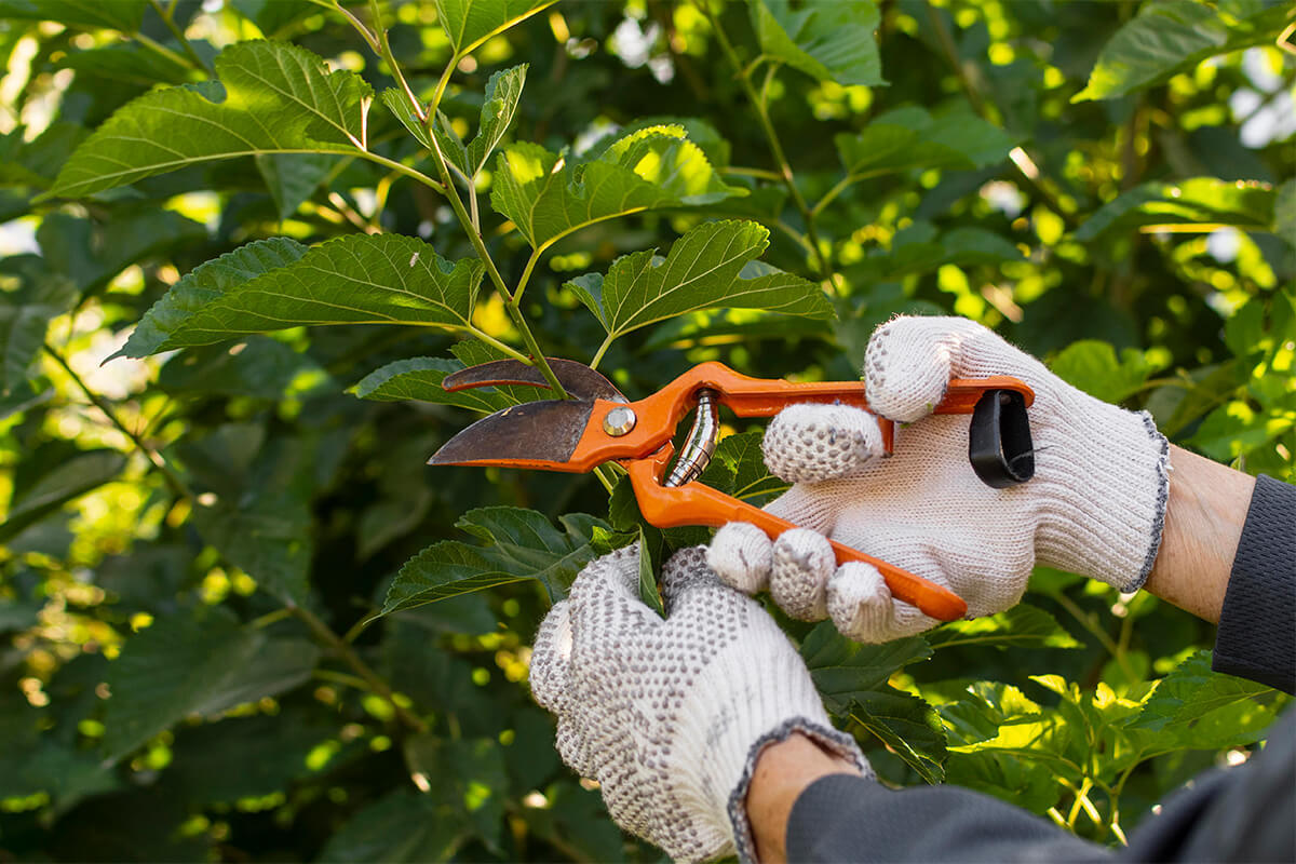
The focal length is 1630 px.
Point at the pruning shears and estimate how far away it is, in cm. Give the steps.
Pixel: (707, 390)
Edge pixels: (454, 436), (1029, 468)
Size in the image = sqrt((1029 - 454)^2 + (468 - 436)^2) = 576 px
Physical size: about 20.3 cm
Distance = focal length * physical size / size in the image = 1630 * 20.3 / 576 = 57.4 cm
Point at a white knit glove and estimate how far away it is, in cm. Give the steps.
Pixel: (944, 488)
Edge pixels: (718, 531), (1165, 457)
Size in the image = sqrt((1165 - 718)^2 + (531 - 457)^2) = 453 px
Physical size: about 16.0 cm
Distance = focal length * physical size / size in the image = 1630 * 16.0 / 453 = 57.6 cm
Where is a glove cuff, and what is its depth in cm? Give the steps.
Pixel: (1103, 495)
Edge pixels: (1101, 580), (1106, 404)
Size in the image = sqrt((1106 - 1101)^2 + (580 - 404)^2) = 176 px
Physical size: about 6.3 cm
Distance = focal length * physical size / size in the image = 1630 * 6.3 / 176 = 58.3 cm
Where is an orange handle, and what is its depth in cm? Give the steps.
Pixel: (737, 509)
Edge pixels: (624, 466), (967, 608)
Size in the image = sqrt((967 - 624)^2 + (608 - 466)^2) = 371 px
Physical size: about 12.7 cm
Distance = focal length * physical size / size in the image = 1630 * 12.7 / 371 = 55.8 cm
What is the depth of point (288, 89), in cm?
55.7
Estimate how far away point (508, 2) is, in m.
0.577
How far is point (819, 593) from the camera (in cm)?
53.3
